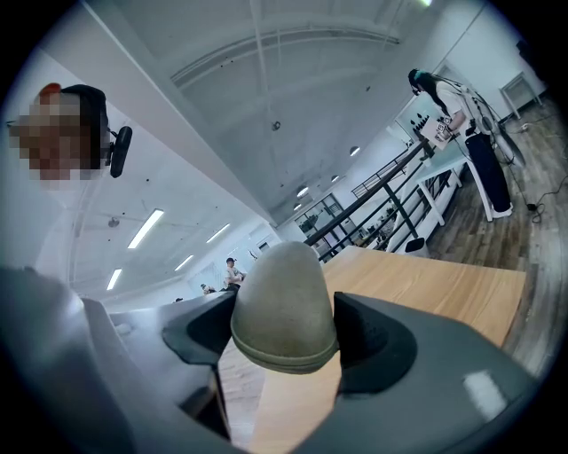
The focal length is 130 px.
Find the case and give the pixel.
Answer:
(285, 305)

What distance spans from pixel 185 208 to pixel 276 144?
10.899 ft

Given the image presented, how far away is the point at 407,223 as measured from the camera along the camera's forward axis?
4.389ft

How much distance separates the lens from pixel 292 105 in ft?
8.333

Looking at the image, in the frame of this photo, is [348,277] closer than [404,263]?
No

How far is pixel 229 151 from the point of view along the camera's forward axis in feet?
8.994

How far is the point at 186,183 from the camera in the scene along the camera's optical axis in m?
2.883

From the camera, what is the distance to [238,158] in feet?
10.140

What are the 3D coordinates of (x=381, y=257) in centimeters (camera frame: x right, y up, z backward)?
(55.2, -17.2, -64.9)

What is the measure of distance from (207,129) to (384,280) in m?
3.134

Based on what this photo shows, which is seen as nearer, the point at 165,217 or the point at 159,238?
the point at 165,217

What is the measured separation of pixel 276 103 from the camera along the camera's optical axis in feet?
7.477

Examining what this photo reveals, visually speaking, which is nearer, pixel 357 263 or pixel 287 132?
pixel 357 263

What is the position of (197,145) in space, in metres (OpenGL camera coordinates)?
(-0.696, 0.661, -0.881)

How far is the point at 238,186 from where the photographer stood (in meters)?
1.875

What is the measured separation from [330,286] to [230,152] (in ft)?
10.853

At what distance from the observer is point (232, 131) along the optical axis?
2362 millimetres

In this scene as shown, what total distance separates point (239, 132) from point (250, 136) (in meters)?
0.336
